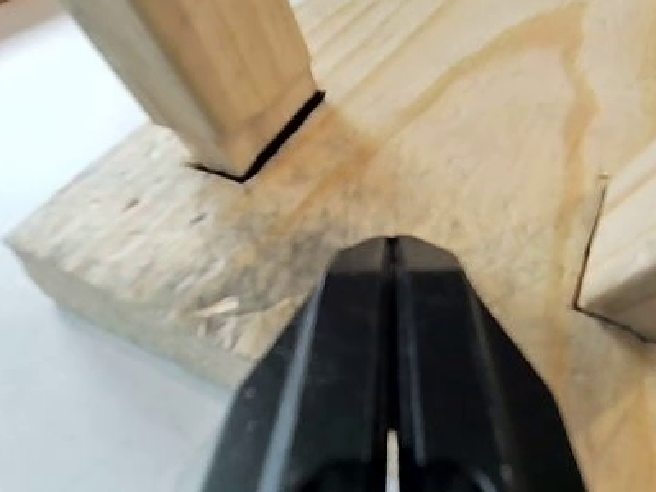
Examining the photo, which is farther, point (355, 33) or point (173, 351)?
point (355, 33)

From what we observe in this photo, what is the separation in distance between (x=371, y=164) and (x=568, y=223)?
0.048m

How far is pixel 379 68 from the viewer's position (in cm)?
14.3

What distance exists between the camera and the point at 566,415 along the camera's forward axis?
82 mm

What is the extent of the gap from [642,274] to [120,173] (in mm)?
111

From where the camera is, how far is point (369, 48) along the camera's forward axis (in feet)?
0.490

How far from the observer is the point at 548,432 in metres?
0.058

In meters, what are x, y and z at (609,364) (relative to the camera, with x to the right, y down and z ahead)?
(0.051, 0.021, 0.086)

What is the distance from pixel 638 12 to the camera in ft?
0.509

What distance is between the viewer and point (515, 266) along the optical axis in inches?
3.87

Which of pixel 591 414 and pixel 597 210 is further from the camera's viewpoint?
pixel 597 210

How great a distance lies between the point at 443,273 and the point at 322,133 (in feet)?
0.211

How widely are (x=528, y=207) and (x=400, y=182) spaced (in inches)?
1.16

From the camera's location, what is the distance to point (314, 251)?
10.4 centimetres

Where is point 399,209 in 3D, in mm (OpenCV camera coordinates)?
(16, -8, 109)

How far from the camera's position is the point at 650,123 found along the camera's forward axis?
121 millimetres

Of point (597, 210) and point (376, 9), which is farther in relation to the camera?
point (376, 9)

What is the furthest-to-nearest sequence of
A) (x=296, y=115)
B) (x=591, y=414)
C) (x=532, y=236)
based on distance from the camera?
(x=296, y=115) > (x=532, y=236) > (x=591, y=414)

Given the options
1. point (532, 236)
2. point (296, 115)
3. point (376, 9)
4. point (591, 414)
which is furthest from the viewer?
point (376, 9)

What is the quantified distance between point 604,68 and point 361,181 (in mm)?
85

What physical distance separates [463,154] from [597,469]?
0.072 meters

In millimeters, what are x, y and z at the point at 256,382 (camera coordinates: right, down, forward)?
(-9, 17, 65)

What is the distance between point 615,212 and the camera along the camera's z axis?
9.6cm
